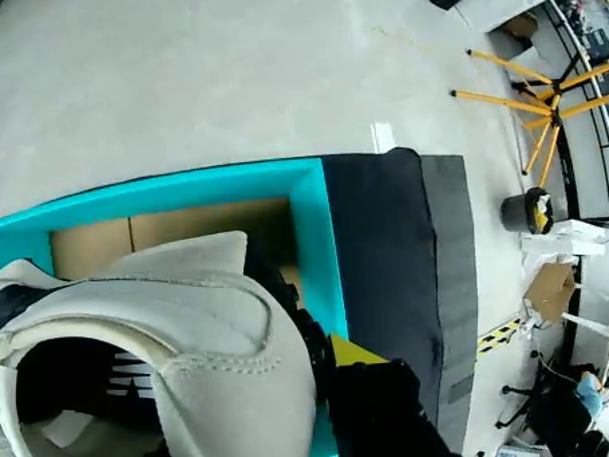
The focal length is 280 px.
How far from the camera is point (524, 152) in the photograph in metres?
1.516

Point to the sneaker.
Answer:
(167, 330)

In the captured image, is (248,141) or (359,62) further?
(359,62)

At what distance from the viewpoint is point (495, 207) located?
141.1 cm

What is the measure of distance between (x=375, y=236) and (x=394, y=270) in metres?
0.058

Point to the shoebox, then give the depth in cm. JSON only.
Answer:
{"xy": [315, 237], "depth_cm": 26.3}

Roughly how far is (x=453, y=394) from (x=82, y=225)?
26.72 inches

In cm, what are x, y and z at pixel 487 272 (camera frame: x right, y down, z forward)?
(106.9, 25.5, 137.9)

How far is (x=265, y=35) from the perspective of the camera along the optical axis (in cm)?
115.2

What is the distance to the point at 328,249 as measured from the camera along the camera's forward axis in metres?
0.229

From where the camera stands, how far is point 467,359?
1.397ft

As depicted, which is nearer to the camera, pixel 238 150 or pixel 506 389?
pixel 238 150

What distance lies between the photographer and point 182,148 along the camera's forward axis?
106.4 centimetres

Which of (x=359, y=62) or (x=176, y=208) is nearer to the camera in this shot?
(x=176, y=208)

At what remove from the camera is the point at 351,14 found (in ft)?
4.136

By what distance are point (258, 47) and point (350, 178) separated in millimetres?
1141

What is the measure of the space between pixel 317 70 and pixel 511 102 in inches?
44.72

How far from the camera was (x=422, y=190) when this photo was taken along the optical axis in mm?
408

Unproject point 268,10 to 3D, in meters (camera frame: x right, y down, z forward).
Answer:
(-0.195, -1.158, 1.157)
